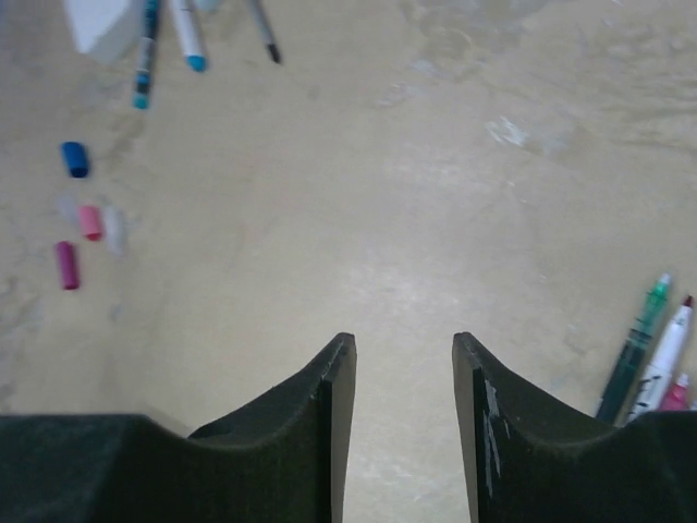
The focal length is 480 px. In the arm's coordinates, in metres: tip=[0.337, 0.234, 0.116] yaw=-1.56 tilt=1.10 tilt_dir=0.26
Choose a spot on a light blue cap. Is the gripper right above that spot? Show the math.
Light blue cap: at (198, 62)
Where the gripper would land: (493, 361)
Error right in the image ≈ -0.216 m
Error up in the image ≈ 0.228 m
Image right, in the arm's axes = (cos(yaw), sin(yaw)) = (cos(-1.56), sin(-1.56)) = (0.011, -1.000)
Image up, in the arm's axes = (-sin(yaw), cos(yaw)) = (1.000, 0.011)
Move = error right × image right + error up × image up = -0.216 × (0.011, -1.000) + 0.228 × (1.000, 0.011) = (0.226, 0.219) m
Goal = tip + move = (0.337, 0.234) + (0.226, 0.219) = (0.563, 0.453) m
Distance to move = √(0.226² + 0.219²) = 0.315 m
Lined up (within 0.02 m)? 0.315 ≥ 0.02, so no
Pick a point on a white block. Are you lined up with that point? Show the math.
White block: at (105, 21)
Where the gripper would land: (493, 361)
Error right in the image ≈ -0.311 m
Error up in the image ≈ 0.284 m
Image right, in the arm's axes = (cos(yaw), sin(yaw)) = (cos(-1.56), sin(-1.56)) = (0.011, -1.000)
Image up, in the arm's axes = (-sin(yaw), cos(yaw)) = (1.000, 0.011)
Move = error right × image right + error up × image up = -0.311 × (0.011, -1.000) + 0.284 × (1.000, 0.011) = (0.281, 0.314) m
Goal = tip + move = (0.337, 0.234) + (0.281, 0.314) = (0.618, 0.548) m
Distance to move = √(0.281² + 0.314²) = 0.421 m
Lined up (within 0.02 m)? 0.421 ≥ 0.02, so no
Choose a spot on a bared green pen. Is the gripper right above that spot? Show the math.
Bared green pen: at (631, 359)
Where the gripper would land: (493, 361)
Error right in the image ≈ 0.063 m
Error up in the image ≈ 0.000 m
Image right, in the arm's axes = (cos(yaw), sin(yaw)) = (cos(-1.56), sin(-1.56)) = (0.011, -1.000)
Image up, in the arm's axes = (-sin(yaw), cos(yaw)) = (1.000, 0.011)
Move = error right × image right + error up × image up = 0.063 × (0.011, -1.000) + 0.000 × (1.000, 0.011) = (0.001, -0.063) m
Goal = tip + move = (0.337, 0.234) + (0.001, -0.063) = (0.338, 0.171) m
Distance to move = √(0.001² + (-0.063)²) = 0.063 m
Lined up (within 0.02 m)? 0.063 ≥ 0.02, so no
